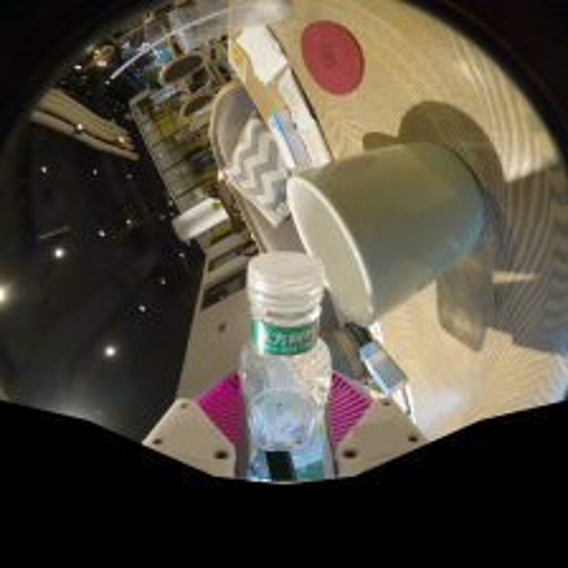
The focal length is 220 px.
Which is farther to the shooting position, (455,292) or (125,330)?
(125,330)

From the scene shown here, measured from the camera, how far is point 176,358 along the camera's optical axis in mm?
2741

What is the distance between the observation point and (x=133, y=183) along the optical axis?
3.964 metres

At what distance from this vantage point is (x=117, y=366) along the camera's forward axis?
2015 mm

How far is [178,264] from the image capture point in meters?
4.904

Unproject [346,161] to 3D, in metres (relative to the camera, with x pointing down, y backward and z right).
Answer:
(-0.053, -0.084, 0.027)

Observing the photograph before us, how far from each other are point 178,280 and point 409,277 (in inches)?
207.15

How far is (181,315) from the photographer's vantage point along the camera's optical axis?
368.9 centimetres

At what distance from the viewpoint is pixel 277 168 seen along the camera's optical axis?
926mm

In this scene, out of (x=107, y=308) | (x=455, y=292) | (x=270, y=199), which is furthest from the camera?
(x=107, y=308)

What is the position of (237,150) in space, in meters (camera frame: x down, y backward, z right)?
(-0.690, -0.989, -0.246)

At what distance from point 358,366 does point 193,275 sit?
17.863 feet

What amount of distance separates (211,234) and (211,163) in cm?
204.5

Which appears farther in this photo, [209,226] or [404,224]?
[209,226]

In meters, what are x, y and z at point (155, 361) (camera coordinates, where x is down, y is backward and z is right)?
(1.123, -2.659, -1.850)

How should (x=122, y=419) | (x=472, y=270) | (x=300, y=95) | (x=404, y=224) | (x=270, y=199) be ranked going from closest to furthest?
(x=404, y=224), (x=472, y=270), (x=300, y=95), (x=270, y=199), (x=122, y=419)

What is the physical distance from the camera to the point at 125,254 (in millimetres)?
3170

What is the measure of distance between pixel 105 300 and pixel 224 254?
3.959 meters

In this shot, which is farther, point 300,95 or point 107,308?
point 107,308

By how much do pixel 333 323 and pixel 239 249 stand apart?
4616 millimetres

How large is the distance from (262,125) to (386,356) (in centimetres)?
104.8

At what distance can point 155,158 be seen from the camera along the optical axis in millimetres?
4707

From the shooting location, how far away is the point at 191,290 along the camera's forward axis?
4.621 metres
